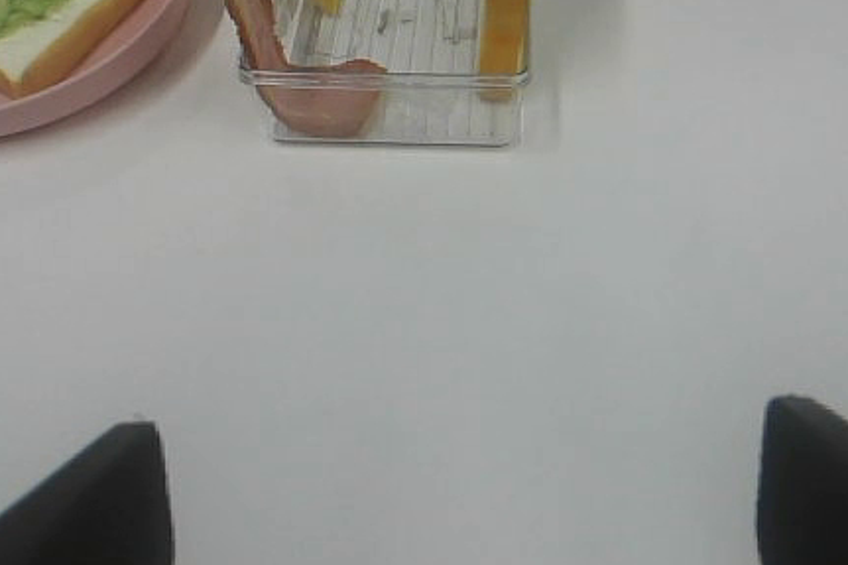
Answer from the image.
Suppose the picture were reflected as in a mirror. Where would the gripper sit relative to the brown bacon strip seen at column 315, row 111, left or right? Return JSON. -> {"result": "left"}
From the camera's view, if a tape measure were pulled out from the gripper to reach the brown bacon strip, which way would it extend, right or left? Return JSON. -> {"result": "left"}
